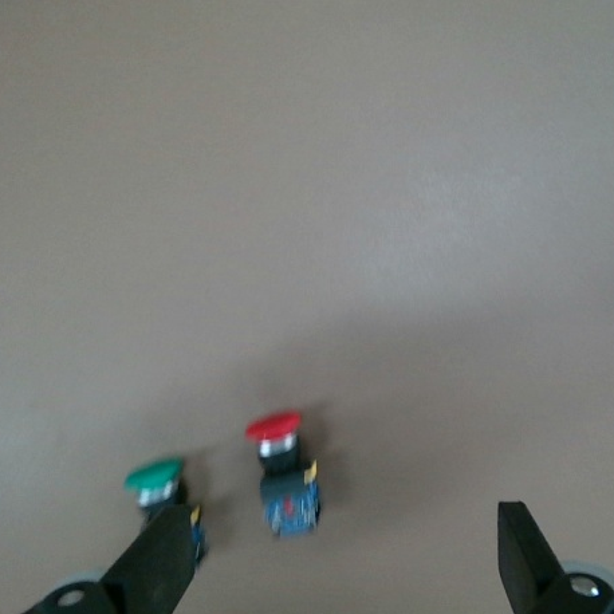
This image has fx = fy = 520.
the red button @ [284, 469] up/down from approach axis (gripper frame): 6.5 cm down
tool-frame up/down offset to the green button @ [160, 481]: 7.4 cm down
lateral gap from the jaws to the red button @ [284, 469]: 5.4 cm left
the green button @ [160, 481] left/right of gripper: left
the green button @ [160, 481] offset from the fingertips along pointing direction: 19.2 cm
